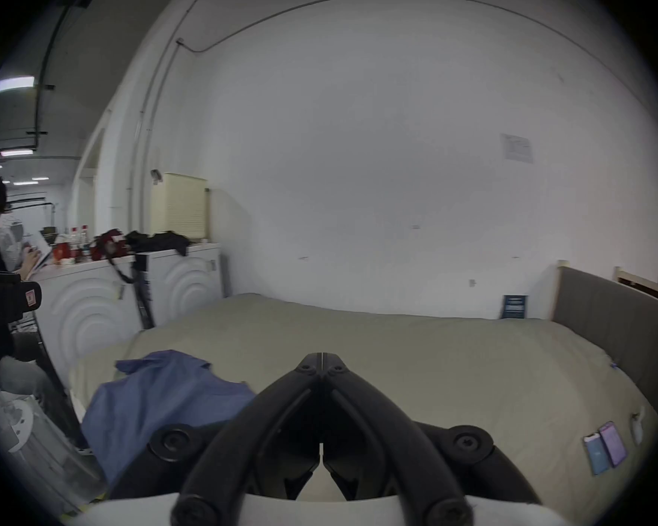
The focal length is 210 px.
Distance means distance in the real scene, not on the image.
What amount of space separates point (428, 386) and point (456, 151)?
1.103 m

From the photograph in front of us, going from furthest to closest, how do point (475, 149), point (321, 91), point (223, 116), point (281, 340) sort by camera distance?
point (223, 116) → point (321, 91) → point (475, 149) → point (281, 340)

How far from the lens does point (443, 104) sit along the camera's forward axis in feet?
2.848

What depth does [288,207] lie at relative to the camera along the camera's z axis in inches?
48.94

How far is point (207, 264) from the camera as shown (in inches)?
47.24

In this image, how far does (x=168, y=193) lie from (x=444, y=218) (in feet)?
5.348

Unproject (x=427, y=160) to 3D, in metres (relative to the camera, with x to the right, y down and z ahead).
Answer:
(0.519, -0.539, 0.963)

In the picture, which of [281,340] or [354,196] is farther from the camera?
[354,196]

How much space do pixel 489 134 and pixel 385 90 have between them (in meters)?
0.651

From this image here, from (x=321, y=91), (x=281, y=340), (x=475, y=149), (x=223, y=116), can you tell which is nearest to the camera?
(x=281, y=340)

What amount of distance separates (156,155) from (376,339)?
225.7cm

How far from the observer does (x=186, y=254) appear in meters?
1.019

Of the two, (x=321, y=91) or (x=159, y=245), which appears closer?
(x=159, y=245)

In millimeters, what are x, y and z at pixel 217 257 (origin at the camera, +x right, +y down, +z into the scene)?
(-743, -38, 1295)

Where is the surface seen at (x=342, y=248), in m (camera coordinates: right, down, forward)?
(0.074, -0.079, 1.172)

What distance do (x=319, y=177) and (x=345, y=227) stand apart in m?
0.329

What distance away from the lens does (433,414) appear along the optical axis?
1.263 feet

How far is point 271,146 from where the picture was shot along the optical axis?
1.221 m

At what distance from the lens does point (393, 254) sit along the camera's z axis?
1.090m

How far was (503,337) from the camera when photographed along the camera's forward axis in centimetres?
68.2

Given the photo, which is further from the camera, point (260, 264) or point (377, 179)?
point (260, 264)

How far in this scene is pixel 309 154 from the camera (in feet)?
3.787

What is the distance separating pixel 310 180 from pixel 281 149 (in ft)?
1.023
